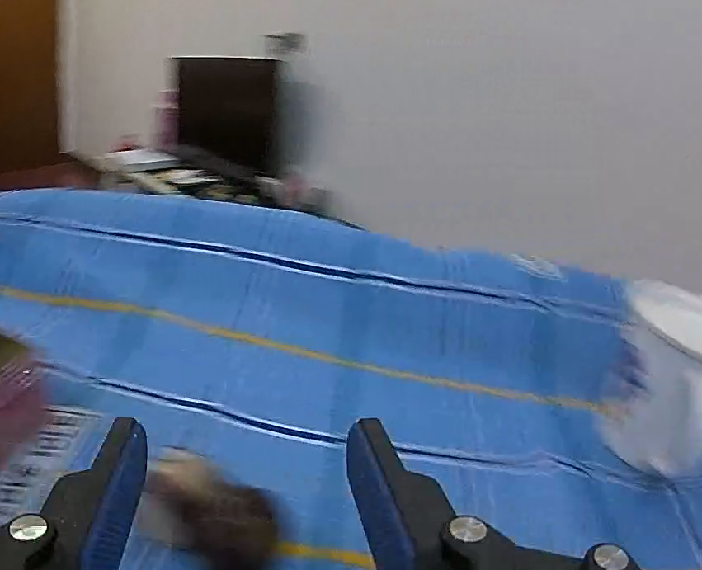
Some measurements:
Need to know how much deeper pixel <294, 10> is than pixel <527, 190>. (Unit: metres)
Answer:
About 0.41 m
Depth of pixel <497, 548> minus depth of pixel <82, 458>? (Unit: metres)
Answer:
About -0.15 m
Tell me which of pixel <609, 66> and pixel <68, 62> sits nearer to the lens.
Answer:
Pixel <609, 66>
